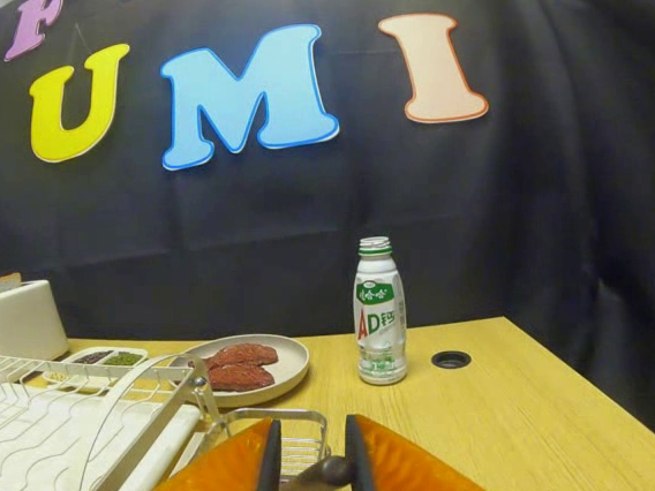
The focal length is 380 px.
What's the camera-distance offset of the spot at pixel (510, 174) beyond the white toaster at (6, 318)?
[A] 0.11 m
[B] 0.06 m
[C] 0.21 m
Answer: C
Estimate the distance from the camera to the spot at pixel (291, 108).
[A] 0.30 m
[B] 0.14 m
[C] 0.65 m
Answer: C
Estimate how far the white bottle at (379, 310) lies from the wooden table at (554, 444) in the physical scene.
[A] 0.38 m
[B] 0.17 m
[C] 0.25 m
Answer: C
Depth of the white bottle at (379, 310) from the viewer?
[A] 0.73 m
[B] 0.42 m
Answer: B
